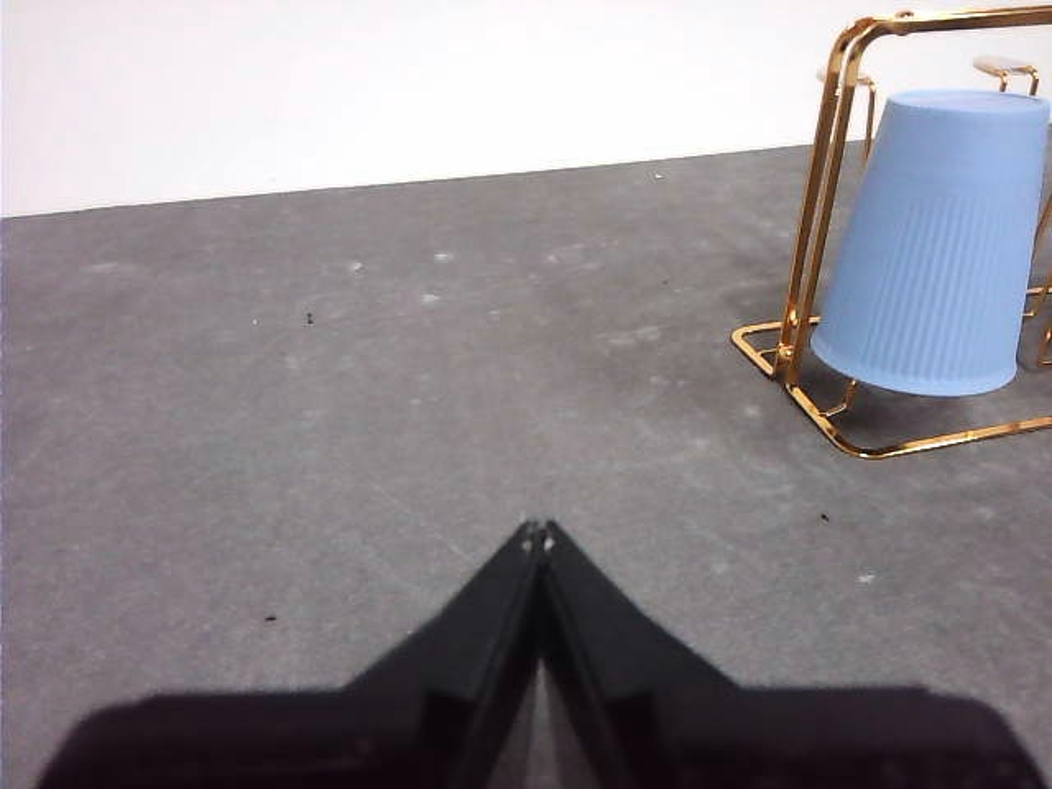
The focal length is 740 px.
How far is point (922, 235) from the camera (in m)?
0.28
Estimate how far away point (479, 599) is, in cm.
9.9
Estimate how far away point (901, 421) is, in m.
0.36
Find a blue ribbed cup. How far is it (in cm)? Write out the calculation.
Pixel: (926, 296)
Endpoints: (909, 391), (950, 91)
Size in pixels = √((950 − 909)² + (391 − 91)²) = 303 px
Real size ≈ 11.6 cm
Distance = focal length × real size / size in pixels = 740 × 11.6 / 303 = 28.3 cm
